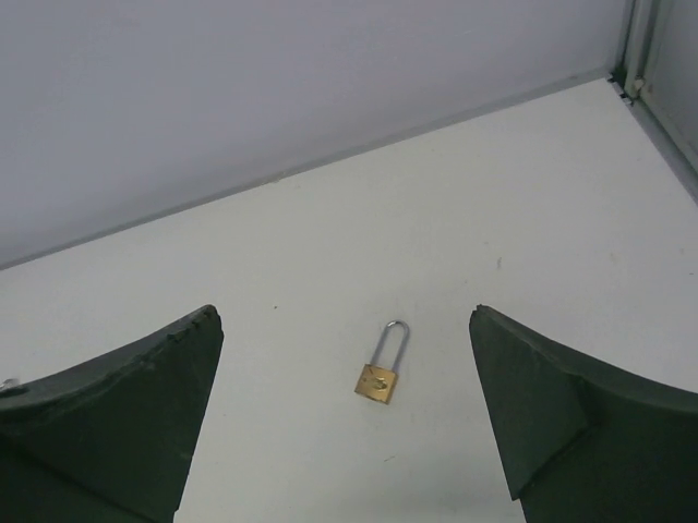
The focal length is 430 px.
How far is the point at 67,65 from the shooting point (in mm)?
458

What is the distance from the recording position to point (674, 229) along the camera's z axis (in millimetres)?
345

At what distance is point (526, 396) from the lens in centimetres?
10.4

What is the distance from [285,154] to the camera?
566mm

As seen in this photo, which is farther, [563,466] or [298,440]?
[298,440]

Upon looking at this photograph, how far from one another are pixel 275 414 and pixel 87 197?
45.7 centimetres

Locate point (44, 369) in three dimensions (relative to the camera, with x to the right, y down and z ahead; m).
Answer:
(-0.381, 0.131, 0.522)

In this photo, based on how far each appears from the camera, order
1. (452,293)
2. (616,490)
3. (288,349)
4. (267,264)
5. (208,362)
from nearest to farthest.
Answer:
(616,490), (208,362), (452,293), (288,349), (267,264)

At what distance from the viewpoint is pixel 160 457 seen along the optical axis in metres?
0.10

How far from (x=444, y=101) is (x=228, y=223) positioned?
0.31 metres

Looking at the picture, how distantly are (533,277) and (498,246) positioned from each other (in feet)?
0.15

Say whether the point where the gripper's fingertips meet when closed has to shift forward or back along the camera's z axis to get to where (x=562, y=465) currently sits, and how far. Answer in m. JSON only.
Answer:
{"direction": "back", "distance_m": 0.063}

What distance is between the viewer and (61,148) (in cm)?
54.4

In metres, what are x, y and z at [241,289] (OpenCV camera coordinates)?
(-0.123, 0.028, 0.478)

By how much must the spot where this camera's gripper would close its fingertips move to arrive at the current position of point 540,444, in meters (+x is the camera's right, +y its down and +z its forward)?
(0.045, 0.024, -0.053)

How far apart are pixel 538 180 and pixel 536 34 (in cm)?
16.8

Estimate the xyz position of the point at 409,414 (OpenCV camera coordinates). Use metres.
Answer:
(0.047, 0.120, 0.339)

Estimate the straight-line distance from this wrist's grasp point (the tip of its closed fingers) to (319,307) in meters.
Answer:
0.28

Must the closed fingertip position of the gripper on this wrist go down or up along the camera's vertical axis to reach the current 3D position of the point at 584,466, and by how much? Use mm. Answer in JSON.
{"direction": "down", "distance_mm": 20}

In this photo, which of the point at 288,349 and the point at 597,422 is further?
the point at 288,349

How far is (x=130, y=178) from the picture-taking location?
58.9cm

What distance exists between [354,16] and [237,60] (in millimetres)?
136

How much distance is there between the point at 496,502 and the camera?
0.29 m

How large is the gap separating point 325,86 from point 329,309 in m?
0.26

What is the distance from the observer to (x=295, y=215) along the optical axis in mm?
512

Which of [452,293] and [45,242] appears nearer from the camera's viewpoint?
[452,293]

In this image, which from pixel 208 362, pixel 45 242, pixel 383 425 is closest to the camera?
pixel 208 362
